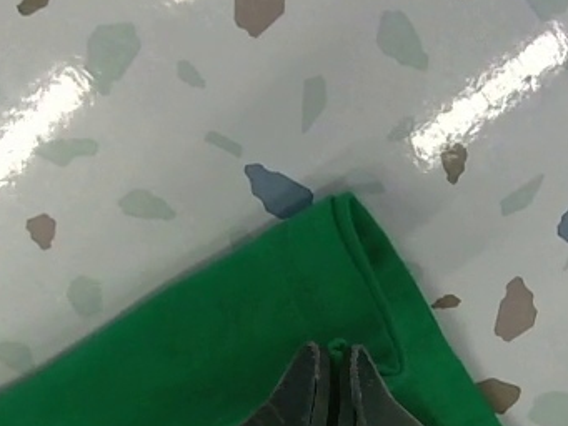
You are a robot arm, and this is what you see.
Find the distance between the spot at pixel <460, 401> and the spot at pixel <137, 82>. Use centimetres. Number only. 13.8
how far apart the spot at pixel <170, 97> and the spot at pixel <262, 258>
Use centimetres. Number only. 4.9
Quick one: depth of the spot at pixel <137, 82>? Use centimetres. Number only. 17.9
